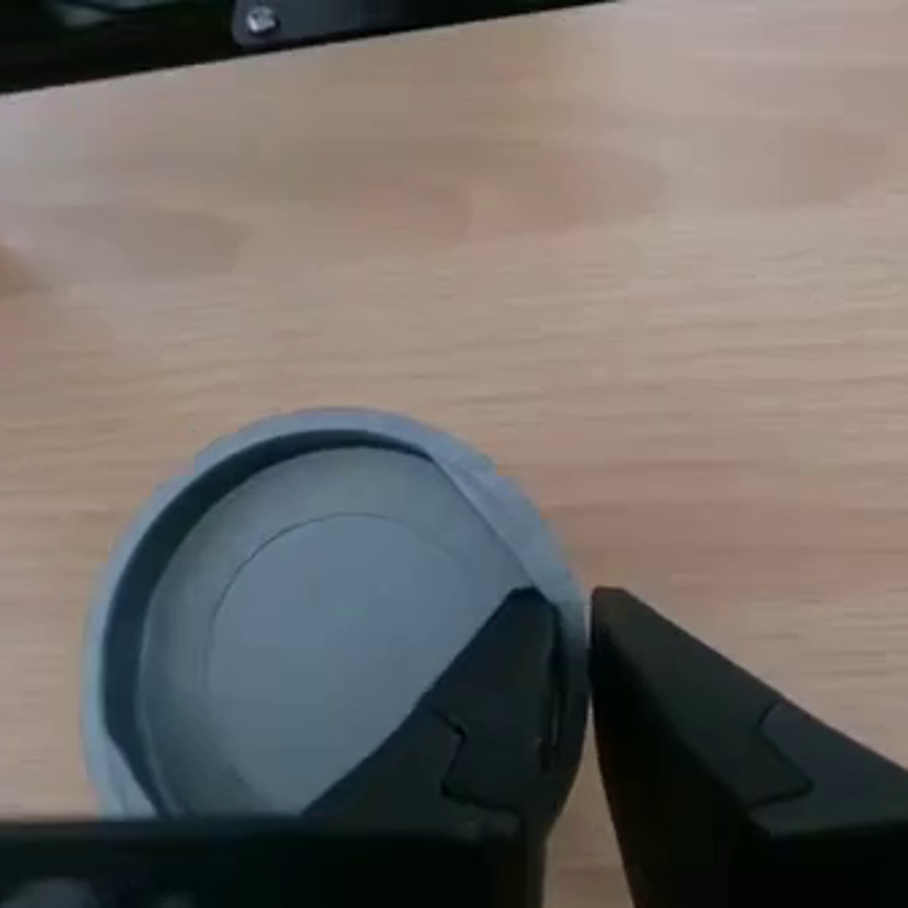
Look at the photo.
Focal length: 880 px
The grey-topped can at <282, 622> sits 0.039m from the gripper's fingertips.
